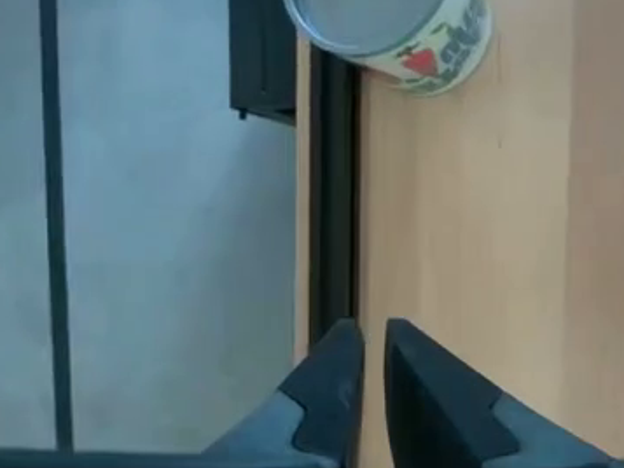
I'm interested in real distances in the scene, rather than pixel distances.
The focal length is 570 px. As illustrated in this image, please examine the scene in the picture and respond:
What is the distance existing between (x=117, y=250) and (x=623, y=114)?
4.724ft

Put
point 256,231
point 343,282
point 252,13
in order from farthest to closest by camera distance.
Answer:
point 256,231 → point 252,13 → point 343,282

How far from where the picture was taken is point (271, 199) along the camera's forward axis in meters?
1.292

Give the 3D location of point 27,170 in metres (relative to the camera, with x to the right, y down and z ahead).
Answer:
(-0.839, -0.187, 1.670)

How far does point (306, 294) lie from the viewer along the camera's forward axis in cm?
29.4

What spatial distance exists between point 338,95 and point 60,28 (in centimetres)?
156.4

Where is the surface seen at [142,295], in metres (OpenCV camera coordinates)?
(-0.444, 0.163, 1.484)

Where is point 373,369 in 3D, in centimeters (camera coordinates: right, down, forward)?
(3.2, 7.0, 29.2)

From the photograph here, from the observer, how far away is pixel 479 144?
265 mm

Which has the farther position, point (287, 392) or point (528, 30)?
point (528, 30)

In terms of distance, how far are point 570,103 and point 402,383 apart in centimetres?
20.4

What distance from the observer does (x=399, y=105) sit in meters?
0.281

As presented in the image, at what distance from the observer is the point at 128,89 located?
148.0cm

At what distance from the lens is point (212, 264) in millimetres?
1374

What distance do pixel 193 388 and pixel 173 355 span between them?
98 millimetres

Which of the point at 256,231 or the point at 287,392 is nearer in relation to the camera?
the point at 287,392

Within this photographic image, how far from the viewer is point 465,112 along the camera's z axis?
0.876 feet

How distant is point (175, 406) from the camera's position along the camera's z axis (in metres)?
1.446

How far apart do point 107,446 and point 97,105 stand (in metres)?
0.940

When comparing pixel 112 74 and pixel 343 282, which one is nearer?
pixel 343 282

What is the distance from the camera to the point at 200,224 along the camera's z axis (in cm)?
138.8

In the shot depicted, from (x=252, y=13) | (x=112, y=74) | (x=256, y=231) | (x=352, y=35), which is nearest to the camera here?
(x=352, y=35)

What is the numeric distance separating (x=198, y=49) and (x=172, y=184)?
1.092 ft
